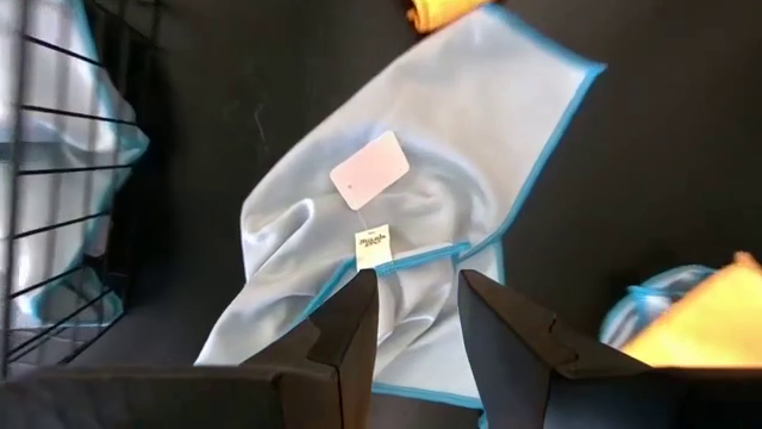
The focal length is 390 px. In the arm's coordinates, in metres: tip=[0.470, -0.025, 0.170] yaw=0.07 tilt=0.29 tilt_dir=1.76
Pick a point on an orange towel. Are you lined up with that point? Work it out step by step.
Orange towel: pixel (705, 335)
Going straight down, the gripper lands at: (407, 229)
Offset right in the picture ≈ 0.181 m
Offset up in the picture ≈ -0.060 m
Picture right, in the arm's axes = (cos(yaw), sin(yaw)) = (cos(0.07), sin(0.07)) = (0.998, 0.070)
Picture up, in the arm's axes = (-sin(yaw), cos(yaw)) = (-0.070, 0.998)
Move = offset right × picture right + offset up × picture up = 0.181 × (0.998, 0.070) + (-0.060) × (-0.070, 0.998) = (0.185, -0.047) m
Goal = tip + move = (0.470, -0.025) + (0.185, -0.047) = (0.655, -0.072) m
Distance to move = √(0.185² + (-0.047)²) = 0.191 m
Lined up (within 0.02 m)? 0.191 ≥ 0.02, so no
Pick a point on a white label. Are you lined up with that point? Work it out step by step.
White label: pixel (372, 240)
Going straight down, the gripper lands at: (407, 229)
Offset right in the picture ≈ -0.026 m
Offset up in the picture ≈ -0.007 m
Picture right, in the arm's axes = (cos(yaw), sin(yaw)) = (cos(0.07), sin(0.07)) = (0.998, 0.070)
Picture up, in the arm's axes = (-sin(yaw), cos(yaw)) = (-0.070, 0.998)
Move = offset right × picture right + offset up × picture up = -0.026 × (0.998, 0.070) + (-0.007) × (-0.070, 0.998) = (-0.025, -0.009) m
Goal = tip + move = (0.470, -0.025) + (-0.025, -0.009) = (0.445, -0.034) m
Distance to move = √((-0.025)² + (-0.009)²) = 0.027 m
Lined up (within 0.02 m)? 0.027 ≥ 0.02, so no
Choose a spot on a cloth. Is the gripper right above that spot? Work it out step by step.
Cloth: pixel (474, 99)
Going straight down, the gripper lands at: (407, 229)
Offset right in the picture ≈ 0.045 m
Offset up in the picture ≈ 0.091 m
Picture right, in the arm's axes = (cos(yaw), sin(yaw)) = (cos(0.07), sin(0.07)) = (0.998, 0.070)
Picture up, in the arm's axes = (-sin(yaw), cos(yaw)) = (-0.070, 0.998)
Move = offset right × picture right + offset up × picture up = 0.045 × (0.998, 0.070) + 0.091 × (-0.070, 0.998) = (0.039, 0.094) m
Goal = tip + move = (0.470, -0.025) + (0.039, 0.094) = (0.509, 0.069) m
Distance to move = √(0.039² + 0.094²) = 0.102 m
Lined up (within 0.02 m)? 0.102 ≥ 0.02, so no
